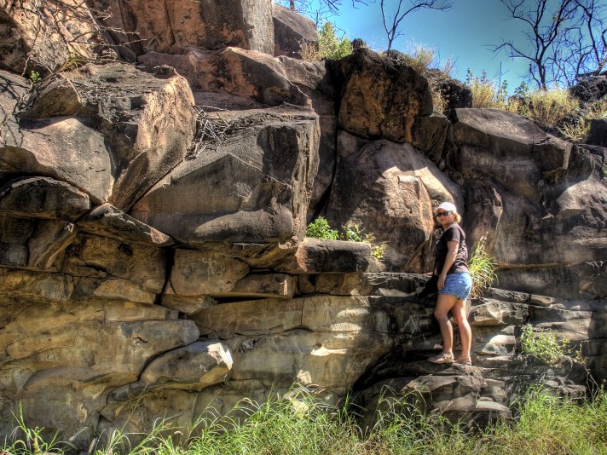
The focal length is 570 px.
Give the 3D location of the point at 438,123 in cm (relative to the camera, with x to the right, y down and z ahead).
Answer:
(162, -125, 678)

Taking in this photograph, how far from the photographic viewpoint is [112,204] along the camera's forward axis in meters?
4.42

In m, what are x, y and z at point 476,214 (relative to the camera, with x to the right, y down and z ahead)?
(2.03, -0.15, 6.62)

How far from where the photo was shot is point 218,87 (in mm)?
6088

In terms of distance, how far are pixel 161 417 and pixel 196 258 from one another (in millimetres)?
1401

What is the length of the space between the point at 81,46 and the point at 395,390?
14.2 feet

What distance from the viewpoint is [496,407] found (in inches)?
200

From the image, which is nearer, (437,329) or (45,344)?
(45,344)

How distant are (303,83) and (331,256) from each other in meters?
2.36

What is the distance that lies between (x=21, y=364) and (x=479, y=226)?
4.85 m

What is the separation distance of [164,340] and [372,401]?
76.6 inches

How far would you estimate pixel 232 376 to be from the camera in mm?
5156

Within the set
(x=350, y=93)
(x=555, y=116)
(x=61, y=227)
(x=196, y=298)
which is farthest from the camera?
(x=555, y=116)

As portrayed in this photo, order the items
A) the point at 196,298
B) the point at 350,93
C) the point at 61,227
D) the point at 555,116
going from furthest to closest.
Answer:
the point at 555,116, the point at 350,93, the point at 196,298, the point at 61,227

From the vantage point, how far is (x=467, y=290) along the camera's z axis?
5.33 metres

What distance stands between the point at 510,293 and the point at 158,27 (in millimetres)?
4894

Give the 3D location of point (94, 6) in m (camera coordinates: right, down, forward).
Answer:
(-2.24, -2.37, 6.09)

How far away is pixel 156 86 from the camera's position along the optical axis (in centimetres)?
483

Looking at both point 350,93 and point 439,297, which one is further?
point 350,93

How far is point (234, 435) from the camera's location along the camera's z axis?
4.71 metres

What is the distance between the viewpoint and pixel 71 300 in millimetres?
4669

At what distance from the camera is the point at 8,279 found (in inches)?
170

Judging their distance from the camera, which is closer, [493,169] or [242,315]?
[242,315]
